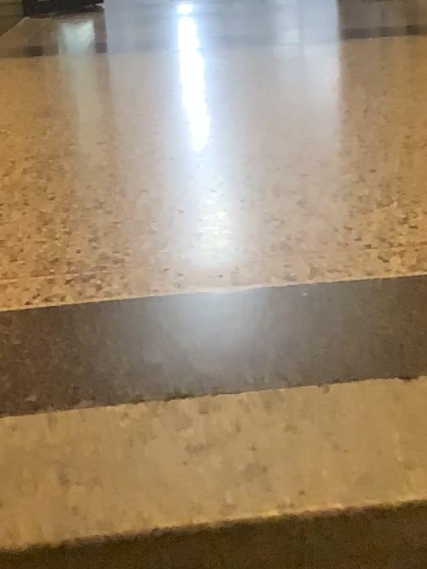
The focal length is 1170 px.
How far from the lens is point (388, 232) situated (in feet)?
7.98

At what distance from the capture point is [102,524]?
143 centimetres

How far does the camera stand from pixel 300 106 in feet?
12.5

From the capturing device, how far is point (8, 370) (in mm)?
1877

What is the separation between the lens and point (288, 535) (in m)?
1.44

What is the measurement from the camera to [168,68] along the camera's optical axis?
4698 millimetres

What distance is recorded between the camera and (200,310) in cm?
207

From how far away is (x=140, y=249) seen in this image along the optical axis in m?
2.43

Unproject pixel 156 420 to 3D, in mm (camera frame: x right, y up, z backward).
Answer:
(-77, -186, -1673)

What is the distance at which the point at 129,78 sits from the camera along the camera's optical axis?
453 centimetres

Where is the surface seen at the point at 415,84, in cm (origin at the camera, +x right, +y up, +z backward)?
(72, 71, -409)

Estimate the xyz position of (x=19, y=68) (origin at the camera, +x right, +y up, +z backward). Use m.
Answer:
(-0.83, 0.92, -4.99)
